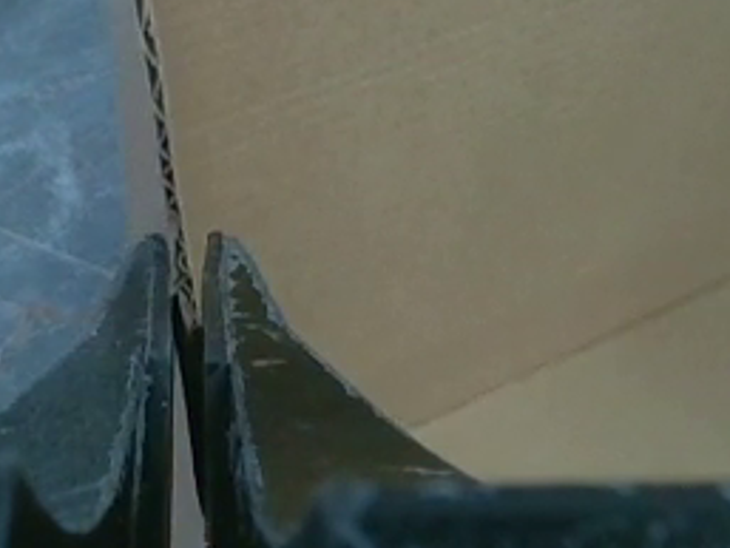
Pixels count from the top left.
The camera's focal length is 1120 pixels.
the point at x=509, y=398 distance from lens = 33.5 cm
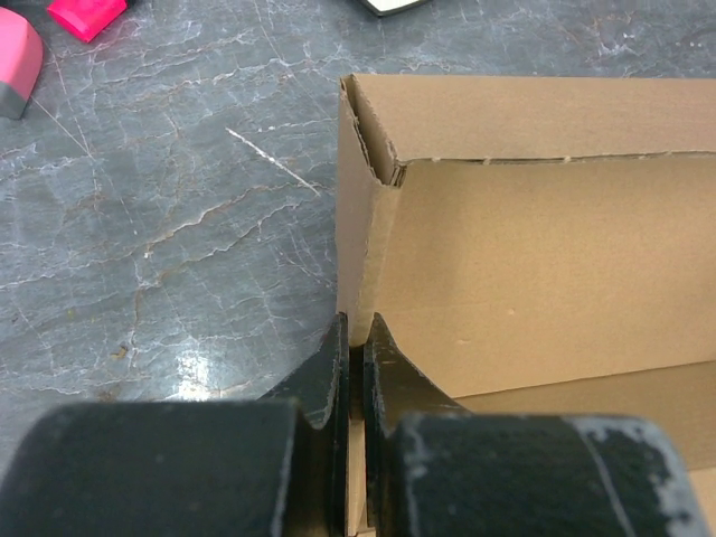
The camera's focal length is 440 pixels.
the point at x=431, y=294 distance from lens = 19.4 cm
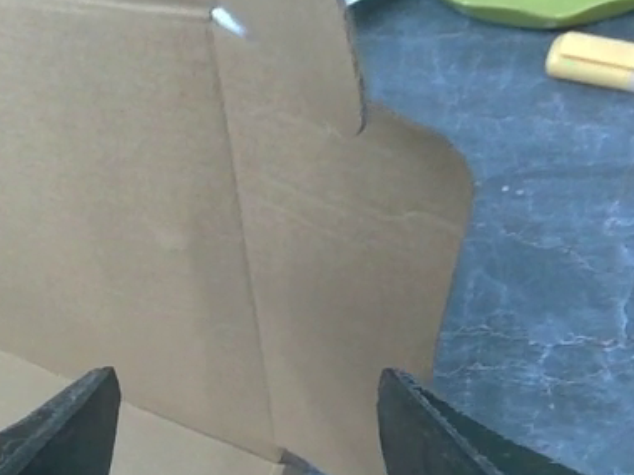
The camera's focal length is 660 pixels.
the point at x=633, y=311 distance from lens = 31.2 cm
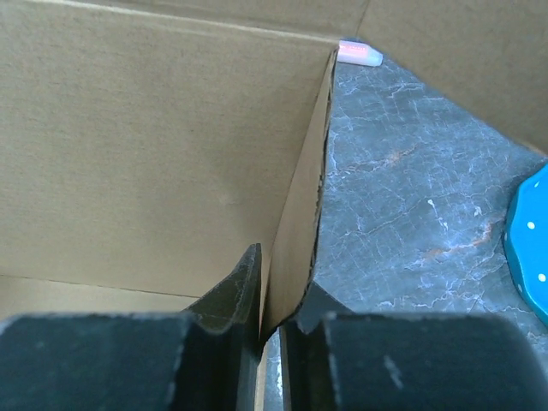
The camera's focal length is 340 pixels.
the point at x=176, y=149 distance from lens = 14.0 cm
